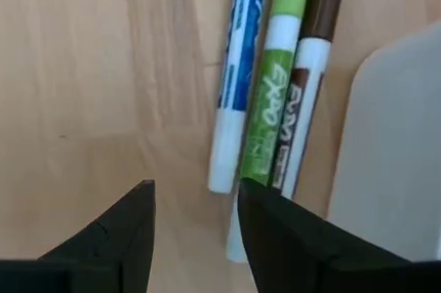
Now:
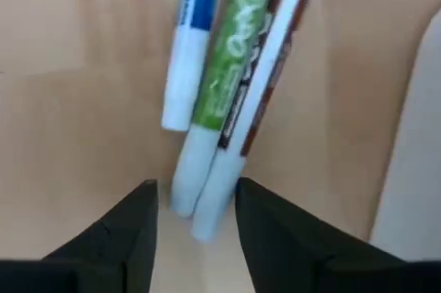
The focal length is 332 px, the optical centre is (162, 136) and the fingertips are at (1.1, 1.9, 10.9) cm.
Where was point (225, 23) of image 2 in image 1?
[258, 100]
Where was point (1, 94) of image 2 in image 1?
[62, 155]
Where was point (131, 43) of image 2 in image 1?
[175, 114]
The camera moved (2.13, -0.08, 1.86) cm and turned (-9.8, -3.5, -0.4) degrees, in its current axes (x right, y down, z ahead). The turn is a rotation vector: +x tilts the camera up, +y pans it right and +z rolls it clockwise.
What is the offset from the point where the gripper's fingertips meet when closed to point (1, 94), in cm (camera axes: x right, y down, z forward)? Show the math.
Same point in image 1: (62, 155)
Lens distortion: small
Corrected for the turn = (62, 155) rotated by (9.8, 3.5, 0.4) degrees = (83, 98)
Parallax in x = 83 - 1 = 82 px
Pixels from centre = 83 - 162 = -79 px
Depth = (focal length * move right - pixels from centre * move ahead) / parallax = (332 * 2.13 - (-79) * 1.86) / 82 = (707.16 - (-146.94)) / 82 = 854.1 / 82 = 10.4 cm
Right of the camera = (x - centre x) * depth / focal length = (1 - 162) * 10.4 / 332 = -5.0 cm
Down from the camera = (y - centre y) * depth / focal length = (94 - 136) * 10.4 / 332 = -1.3 cm
From the fingertips = (right, down, depth) - fingertips = (-5.0, -1.3, 10.4) - (1.1, 1.9, 10.9) = (-6.1, -3.2, -0.5) cm
Between the fingers? no
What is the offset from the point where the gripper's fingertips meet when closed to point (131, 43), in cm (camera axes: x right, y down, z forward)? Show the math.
Same point in image 1: (175, 114)
Lens distortion: small
Corrected for the turn = (175, 114) rotated by (9.8, 3.5, 0.4) degrees = (196, 56)
Parallax in x = 196 - 131 = 65 px
Pixels from centre = 196 - 162 = 34 px
Depth = (focal length * move right - pixels from centre * move ahead) / parallax = (332 * 2.13 - 34 * 1.86) / 65 = (707.16 - 63.24) / 65 = 643.92 / 65 = 9.9 cm
Right of the camera = (x - centre x) * depth / focal length = (131 - 162) * 9.9 / 332 = -0.9 cm
Down from the camera = (y - centre y) * depth / focal length = (43 - 136) * 9.9 / 332 = -2.8 cm
From the fingertips = (right, down, depth) - fingertips = (-0.9, -2.8, 9.9) - (1.1, 1.9, 10.9) = (-2.0, -4.7, -1.0) cm
Between the fingers? no
